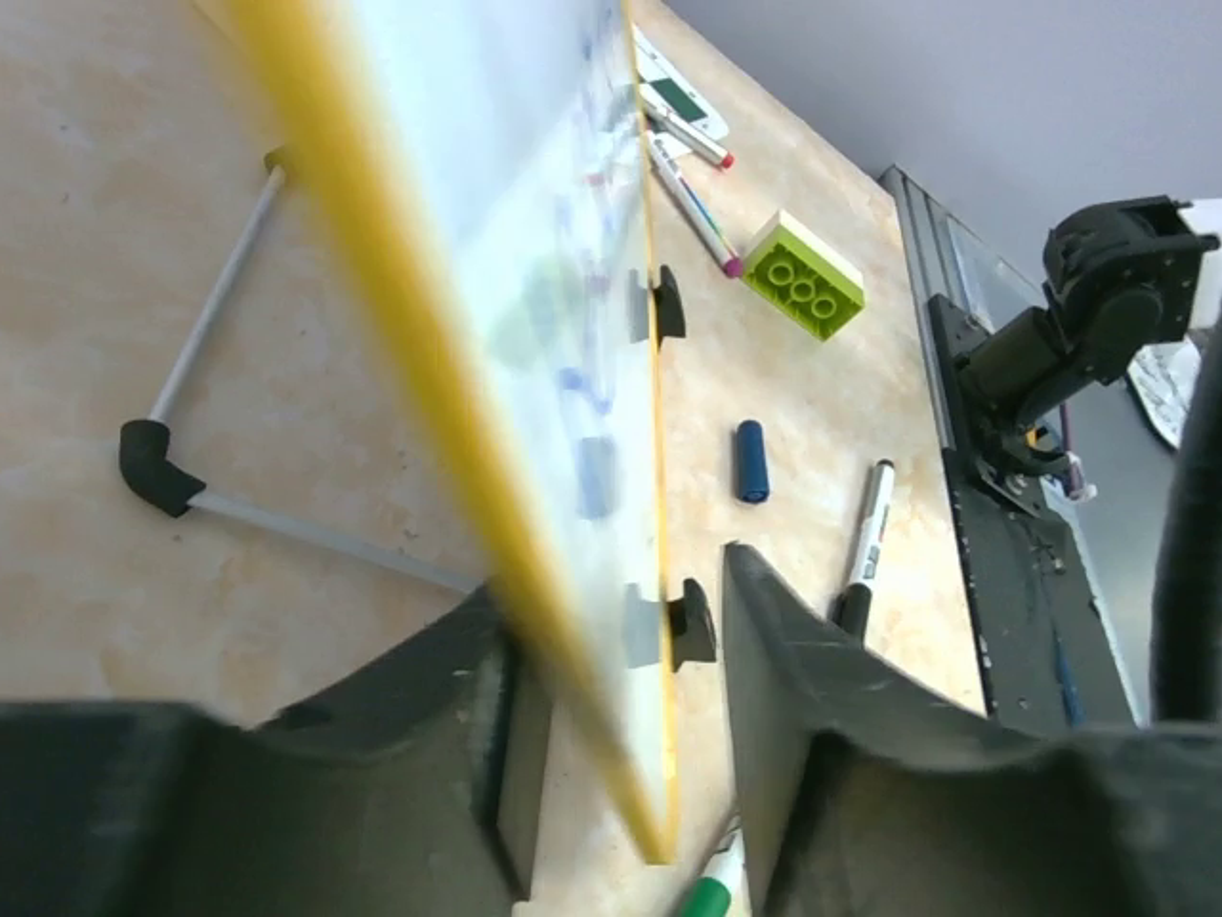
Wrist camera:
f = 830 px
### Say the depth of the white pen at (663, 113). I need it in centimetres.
50.1 centimetres, roughly.

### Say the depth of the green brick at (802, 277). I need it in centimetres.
45.5 centimetres, roughly.

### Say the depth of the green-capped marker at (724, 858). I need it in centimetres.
23.1 centimetres, roughly.

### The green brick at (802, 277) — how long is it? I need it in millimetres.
Looks like 70 millimetres.

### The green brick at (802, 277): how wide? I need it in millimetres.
Approximately 43 millimetres.

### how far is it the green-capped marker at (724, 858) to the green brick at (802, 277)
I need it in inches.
Roughly 12.4 inches.

